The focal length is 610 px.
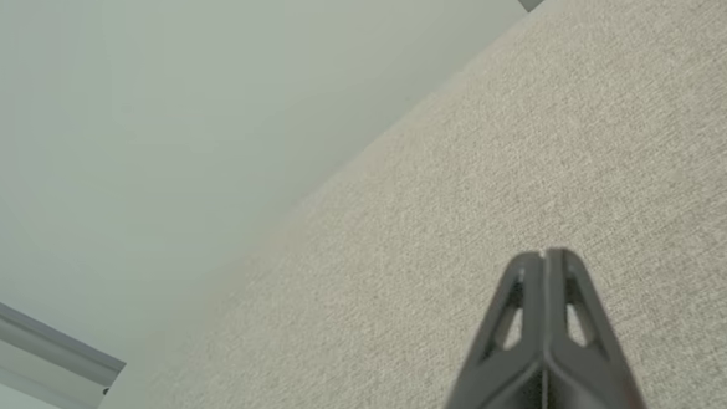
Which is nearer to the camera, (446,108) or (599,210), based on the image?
(599,210)

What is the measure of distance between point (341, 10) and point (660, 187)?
62.6cm

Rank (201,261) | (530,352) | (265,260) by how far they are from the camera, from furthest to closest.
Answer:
1. (201,261)
2. (265,260)
3. (530,352)

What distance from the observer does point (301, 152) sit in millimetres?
906

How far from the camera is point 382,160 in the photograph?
0.463 metres

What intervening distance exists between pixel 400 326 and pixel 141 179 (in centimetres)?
74.5

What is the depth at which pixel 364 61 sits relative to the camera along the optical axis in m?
0.815

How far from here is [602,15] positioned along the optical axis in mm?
329

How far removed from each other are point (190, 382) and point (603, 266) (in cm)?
35.8

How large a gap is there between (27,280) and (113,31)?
0.479 m

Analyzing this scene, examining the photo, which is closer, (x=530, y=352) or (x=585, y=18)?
(x=530, y=352)

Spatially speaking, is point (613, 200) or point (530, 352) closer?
point (530, 352)

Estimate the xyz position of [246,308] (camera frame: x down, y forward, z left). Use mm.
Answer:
(77, 487, 83)

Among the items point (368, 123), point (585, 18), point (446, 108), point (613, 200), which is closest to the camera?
point (613, 200)

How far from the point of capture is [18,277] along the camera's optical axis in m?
1.103

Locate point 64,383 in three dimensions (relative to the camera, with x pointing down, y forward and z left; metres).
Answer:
(0.291, 1.125, 0.472)

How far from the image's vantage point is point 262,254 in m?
0.546

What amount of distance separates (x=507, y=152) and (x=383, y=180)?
0.131 m

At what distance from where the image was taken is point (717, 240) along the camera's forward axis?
0.180m

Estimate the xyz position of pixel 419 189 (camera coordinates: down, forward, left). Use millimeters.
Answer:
(-9, 369, -33)

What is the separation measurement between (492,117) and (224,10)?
1.763ft

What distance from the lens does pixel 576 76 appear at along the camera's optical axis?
30.7cm

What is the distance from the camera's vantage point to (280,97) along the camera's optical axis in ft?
2.820
